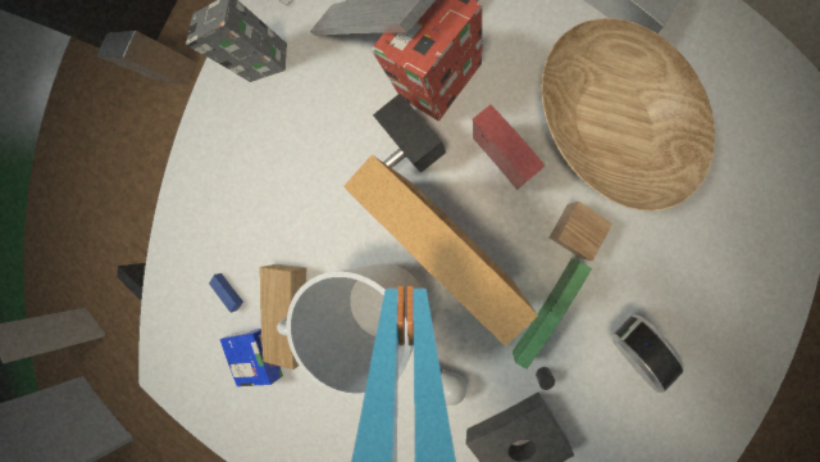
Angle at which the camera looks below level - 79 deg
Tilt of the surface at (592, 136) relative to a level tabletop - 0 deg
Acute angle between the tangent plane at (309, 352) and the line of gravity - 3 deg
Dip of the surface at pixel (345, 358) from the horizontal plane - 87 deg
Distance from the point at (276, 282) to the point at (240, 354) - 5 in
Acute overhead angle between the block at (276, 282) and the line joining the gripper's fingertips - 86 deg
